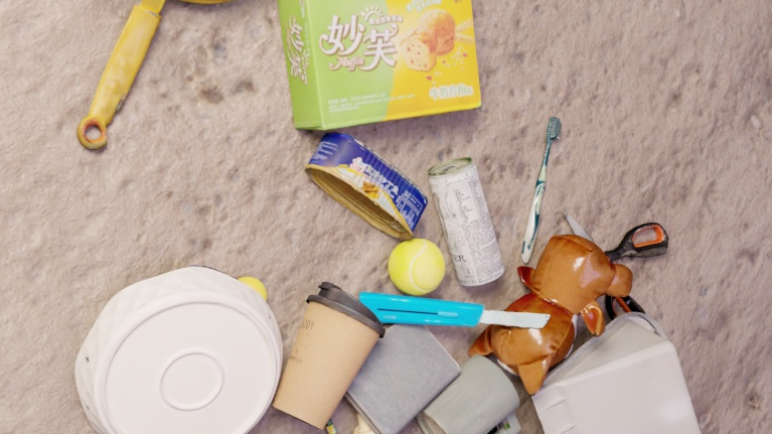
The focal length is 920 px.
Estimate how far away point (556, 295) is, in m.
1.069
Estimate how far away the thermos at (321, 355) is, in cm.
98.8
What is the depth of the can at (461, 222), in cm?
109.4
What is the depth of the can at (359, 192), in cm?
100.8
